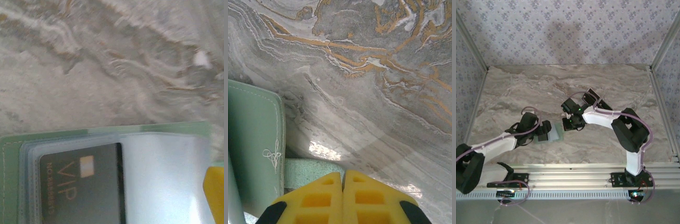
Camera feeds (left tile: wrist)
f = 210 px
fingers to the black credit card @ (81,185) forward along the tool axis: 0.8 centimeters.
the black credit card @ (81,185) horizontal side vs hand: Left.
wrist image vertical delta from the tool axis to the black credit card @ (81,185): 1.3 centimeters down.
